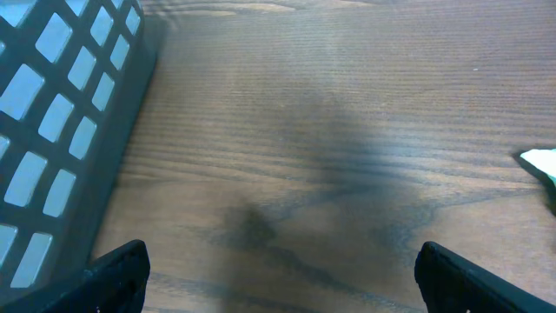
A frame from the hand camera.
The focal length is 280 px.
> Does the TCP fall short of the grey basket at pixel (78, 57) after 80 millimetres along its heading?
Yep
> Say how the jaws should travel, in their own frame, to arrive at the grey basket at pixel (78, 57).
Move the gripper 0.117 metres left, 0.052 metres up and 0.101 metres forward.
